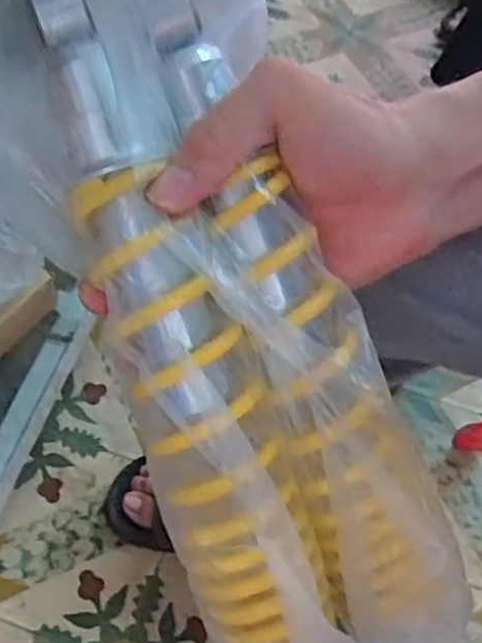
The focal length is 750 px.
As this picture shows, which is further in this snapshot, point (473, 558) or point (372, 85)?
point (372, 85)

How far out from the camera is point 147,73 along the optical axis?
27.2 cm

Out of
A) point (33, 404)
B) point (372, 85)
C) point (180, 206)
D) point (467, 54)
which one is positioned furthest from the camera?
point (372, 85)

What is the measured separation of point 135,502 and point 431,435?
34.9 centimetres

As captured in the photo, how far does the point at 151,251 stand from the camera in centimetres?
27.1

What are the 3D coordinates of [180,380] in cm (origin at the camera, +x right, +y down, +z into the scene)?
(-2.3, 2.1, 27.4)

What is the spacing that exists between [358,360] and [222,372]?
0.194 ft

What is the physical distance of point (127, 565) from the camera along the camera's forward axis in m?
0.77

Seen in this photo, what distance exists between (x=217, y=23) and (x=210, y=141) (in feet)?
0.17

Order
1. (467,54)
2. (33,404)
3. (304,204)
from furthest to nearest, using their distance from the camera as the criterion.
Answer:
(467,54) > (33,404) > (304,204)

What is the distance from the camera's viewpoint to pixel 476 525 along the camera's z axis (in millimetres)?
839

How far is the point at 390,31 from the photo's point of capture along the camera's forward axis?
3.899 feet

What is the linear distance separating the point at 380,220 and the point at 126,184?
0.11m

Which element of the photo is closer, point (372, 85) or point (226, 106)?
point (226, 106)

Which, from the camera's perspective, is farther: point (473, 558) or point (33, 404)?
point (473, 558)

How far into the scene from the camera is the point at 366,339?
11.90 inches

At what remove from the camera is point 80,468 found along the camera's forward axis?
807mm

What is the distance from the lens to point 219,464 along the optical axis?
0.913 ft

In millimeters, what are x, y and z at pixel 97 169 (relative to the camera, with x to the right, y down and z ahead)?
(-52, -55, 266)

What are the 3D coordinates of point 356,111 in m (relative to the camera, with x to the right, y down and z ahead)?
(0.044, -0.081, 0.290)

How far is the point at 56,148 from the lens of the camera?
0.931ft

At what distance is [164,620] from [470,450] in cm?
38.9

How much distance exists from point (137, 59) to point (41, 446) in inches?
24.11
